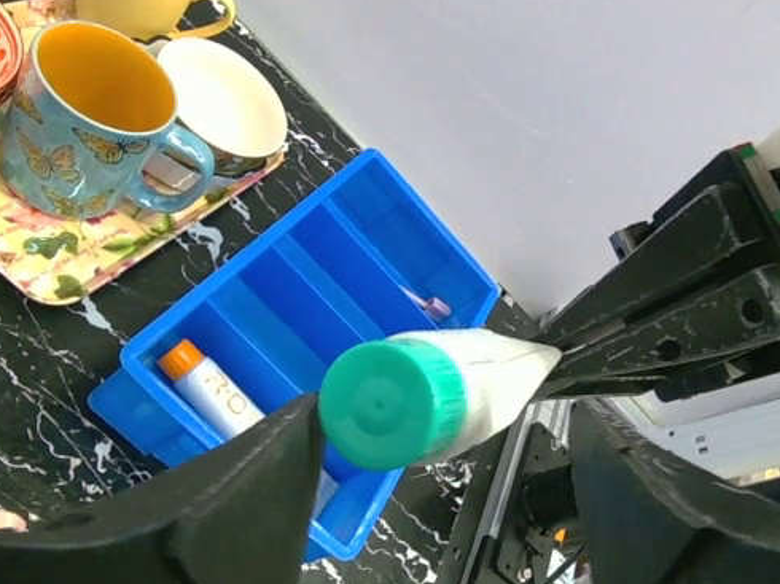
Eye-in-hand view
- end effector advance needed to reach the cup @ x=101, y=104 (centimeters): 33.3
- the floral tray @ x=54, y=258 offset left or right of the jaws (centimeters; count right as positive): -28.3
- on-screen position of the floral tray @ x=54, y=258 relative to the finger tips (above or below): above
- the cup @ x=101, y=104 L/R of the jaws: left
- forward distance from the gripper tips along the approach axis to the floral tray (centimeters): 23.9
